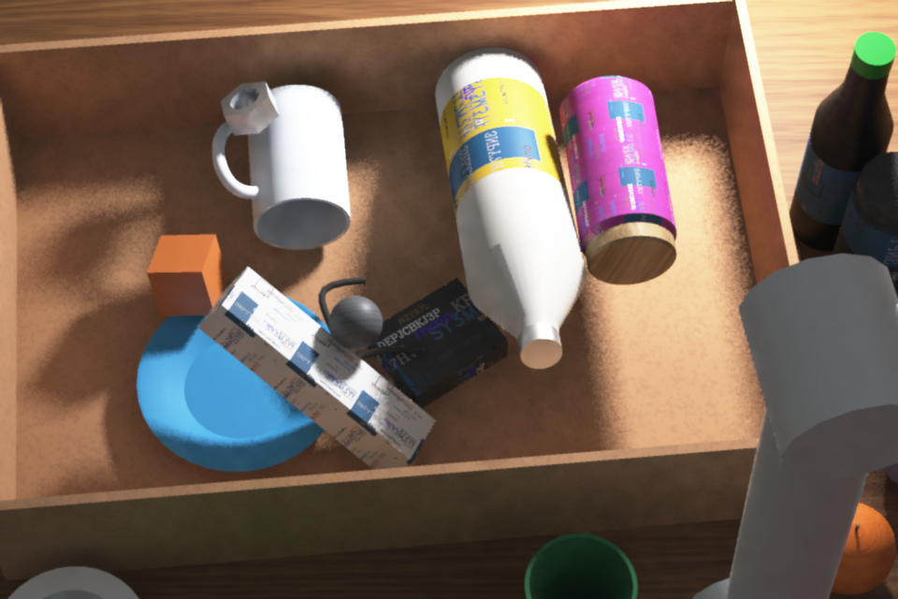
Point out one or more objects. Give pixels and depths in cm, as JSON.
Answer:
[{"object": "bottle", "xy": [510, 198], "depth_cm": 162.6}, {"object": "nut", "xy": [250, 109], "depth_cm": 170.8}]

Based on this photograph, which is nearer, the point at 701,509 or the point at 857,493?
the point at 857,493

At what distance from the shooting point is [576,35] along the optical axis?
1.770 metres

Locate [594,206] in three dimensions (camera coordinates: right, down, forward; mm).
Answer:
(107, -69, 1625)

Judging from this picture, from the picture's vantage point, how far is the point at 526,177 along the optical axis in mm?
1645

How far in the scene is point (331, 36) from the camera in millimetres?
1740

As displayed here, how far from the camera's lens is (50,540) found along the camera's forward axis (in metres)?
1.572

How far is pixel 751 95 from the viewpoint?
171.7cm

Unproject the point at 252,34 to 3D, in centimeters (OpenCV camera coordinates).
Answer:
(-15.4, -20.8, 172.9)

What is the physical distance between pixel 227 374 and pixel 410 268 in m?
0.172

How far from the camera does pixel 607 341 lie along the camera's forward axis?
172.7 centimetres

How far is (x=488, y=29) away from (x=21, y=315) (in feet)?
1.419

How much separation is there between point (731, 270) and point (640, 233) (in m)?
0.180

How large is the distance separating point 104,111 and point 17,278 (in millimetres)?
157

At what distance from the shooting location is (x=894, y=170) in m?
1.645

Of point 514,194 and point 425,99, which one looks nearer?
point 514,194

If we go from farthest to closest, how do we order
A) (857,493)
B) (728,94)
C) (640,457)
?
(728,94), (640,457), (857,493)

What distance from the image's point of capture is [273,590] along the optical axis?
63.87 inches
